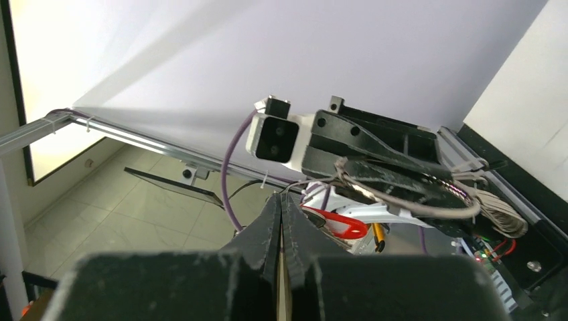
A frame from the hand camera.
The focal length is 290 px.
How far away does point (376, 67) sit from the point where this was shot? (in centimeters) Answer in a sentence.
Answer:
The distance between the camera and point (376, 67) comes out to 63.8cm.
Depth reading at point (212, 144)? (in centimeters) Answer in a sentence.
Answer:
From where the picture was taken, point (212, 144) is about 78.0cm away.
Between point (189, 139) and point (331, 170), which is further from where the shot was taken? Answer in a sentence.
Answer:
Comparing how far point (331, 170) and point (189, 139) are from the camera, the farther is point (189, 139).
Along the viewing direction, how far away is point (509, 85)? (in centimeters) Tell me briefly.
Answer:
The camera sees point (509, 85) at a depth of 52.7cm.
